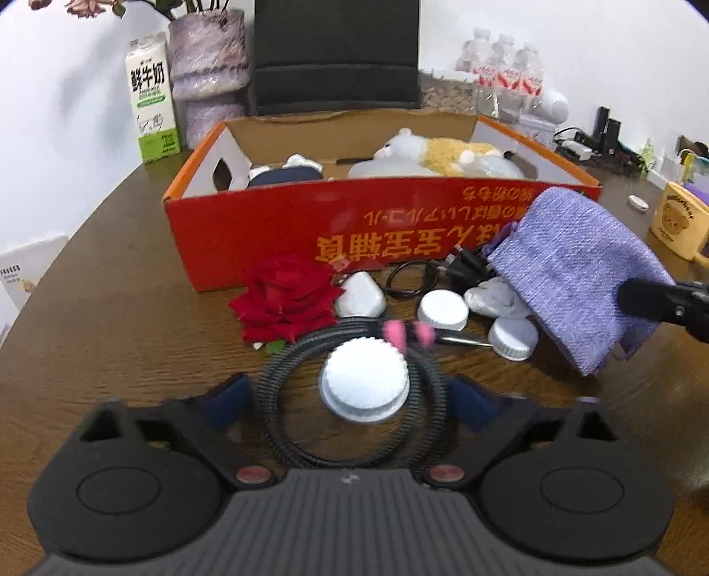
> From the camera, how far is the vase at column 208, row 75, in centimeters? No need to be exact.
~38 cm
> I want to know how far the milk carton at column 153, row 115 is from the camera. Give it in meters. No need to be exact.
~0.42 m
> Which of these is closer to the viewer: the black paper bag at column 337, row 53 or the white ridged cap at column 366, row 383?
the white ridged cap
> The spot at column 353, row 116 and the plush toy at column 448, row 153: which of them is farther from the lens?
the spot at column 353, row 116
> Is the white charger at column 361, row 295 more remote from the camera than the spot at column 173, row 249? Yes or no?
no
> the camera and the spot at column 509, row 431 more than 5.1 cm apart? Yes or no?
yes
